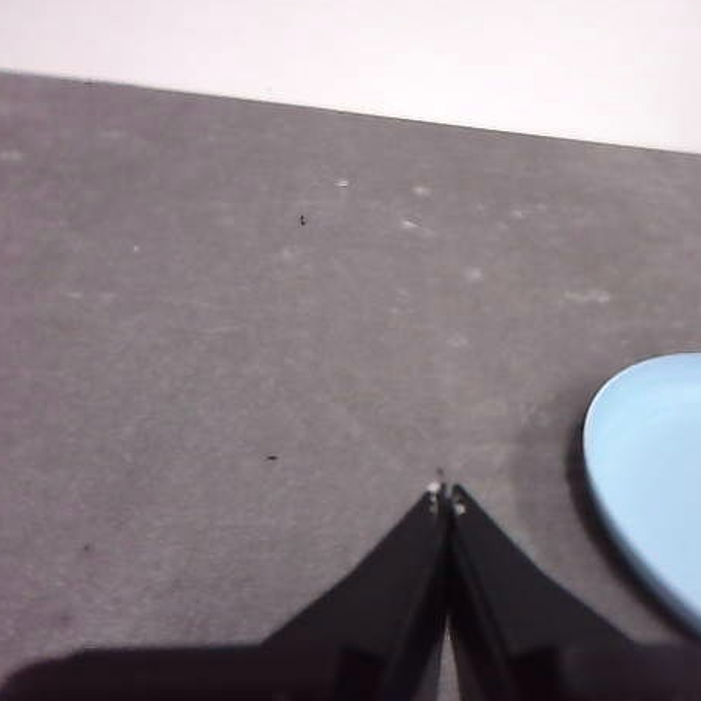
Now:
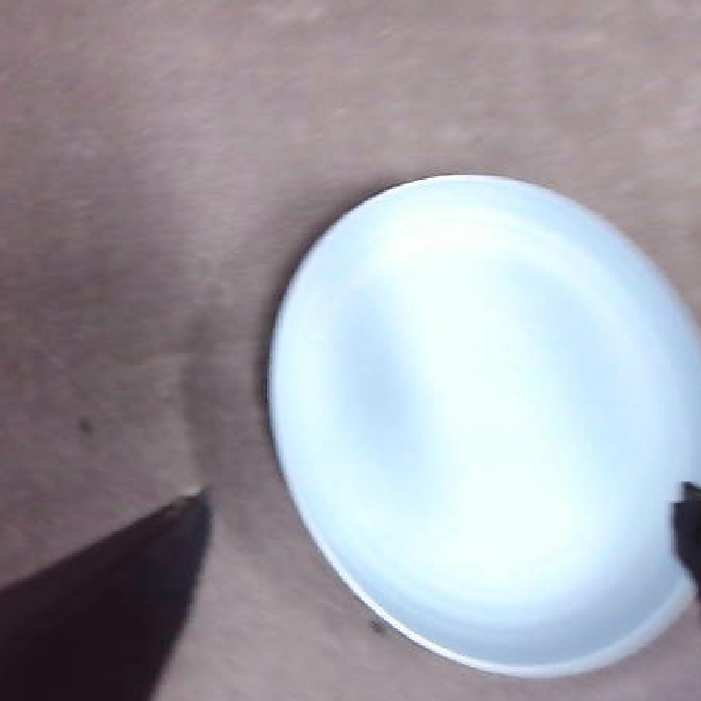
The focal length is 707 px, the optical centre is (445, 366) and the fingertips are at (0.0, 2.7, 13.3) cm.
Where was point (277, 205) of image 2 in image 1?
[580, 380]
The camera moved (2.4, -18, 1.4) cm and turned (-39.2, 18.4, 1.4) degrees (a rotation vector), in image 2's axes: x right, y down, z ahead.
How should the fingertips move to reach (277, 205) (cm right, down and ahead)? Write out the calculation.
In image 1: (580, 380)
Lens distortion: small
With the camera's turn undone = (580, 380) rotated by (39.2, -18.4, -1.4) degrees = (339, -191)
Shift in y = -191 - 205 = -396 px
Pixels from centre = -191 - 366 = -557 px
Depth = (focal length * move down - pixels from centre * move ahead) / shift = (707 * (-18) - (-557) * 1.4) / (-396) = (-12726 - (-779.8)) / (-396) = -11946.2 / (-396) = 30.2 cm
Right of the camera = (x - centre x) * depth / focal length = (277 - 445) * 30.2 / 707 = -7.2 cm
Down from the camera = (y - centre y) * depth / focal length = (205 - 366) * 30.2 / 707 = -6.9 cm
From the fingertips = (right, down, depth) - fingertips = (-7.2, -6.9, 30.2) - (0.0, 2.7, 13.3) = (-7.2, -9.6, 16.9) cm
Between the fingers? no
